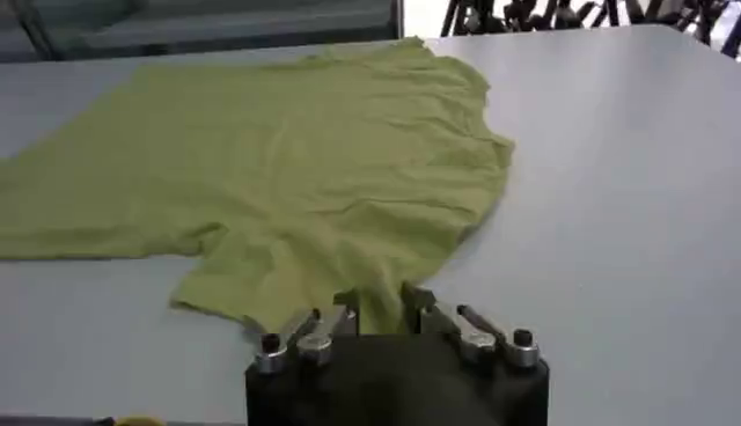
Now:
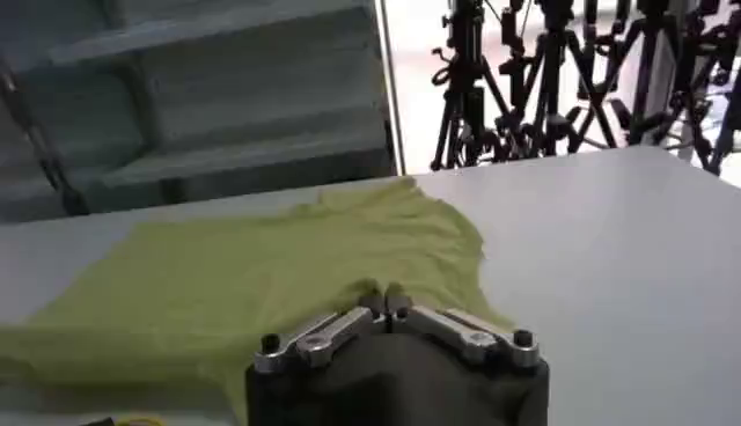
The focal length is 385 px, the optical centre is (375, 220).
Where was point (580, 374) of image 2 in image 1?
[566, 181]
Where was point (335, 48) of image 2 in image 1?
out of view
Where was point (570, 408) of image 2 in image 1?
[554, 200]
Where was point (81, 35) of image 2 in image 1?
out of view
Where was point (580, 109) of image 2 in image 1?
[593, 5]
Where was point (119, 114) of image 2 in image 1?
out of view
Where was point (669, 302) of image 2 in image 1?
[652, 138]
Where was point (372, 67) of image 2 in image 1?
out of view
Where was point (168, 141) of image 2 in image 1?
[151, 5]
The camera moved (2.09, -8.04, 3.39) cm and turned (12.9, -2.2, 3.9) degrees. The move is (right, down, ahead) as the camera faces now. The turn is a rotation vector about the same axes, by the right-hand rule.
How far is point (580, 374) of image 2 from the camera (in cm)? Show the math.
Match in image 1: (566, 181)
Lens distortion: small
With the camera's turn undone = (566, 181) rotated by (-12.9, 2.2, -3.9) degrees = (584, 254)
Disparity in y = 254 - 374 = -120 px
Pixels from centre = 254 - 220 = 34 px
Depth = (focal length * move down - pixels from centre * move ahead) / disparity = (385 * (-8.04) - 34 * 3.39) / (-120) = (-3095.4 - 115.26) / (-120) = -3210.66 / (-120) = 26.8 cm
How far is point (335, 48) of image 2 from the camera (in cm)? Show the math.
Match in image 1: out of view, so can't triangulate
Depth ≈ 131.8 cm
